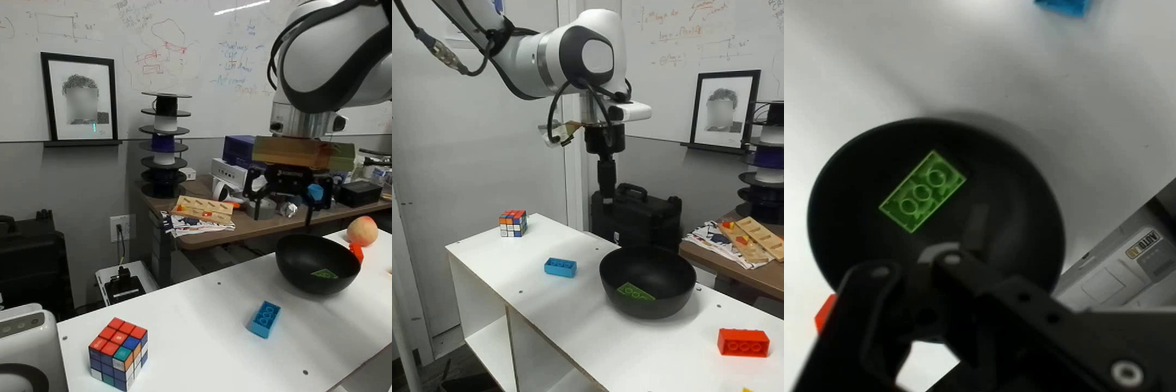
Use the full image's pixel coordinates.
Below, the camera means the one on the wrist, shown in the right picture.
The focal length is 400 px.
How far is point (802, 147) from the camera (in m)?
0.31
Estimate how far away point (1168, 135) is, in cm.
29.5
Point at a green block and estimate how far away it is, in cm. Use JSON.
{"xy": [923, 191], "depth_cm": 29.3}
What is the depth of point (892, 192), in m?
0.31
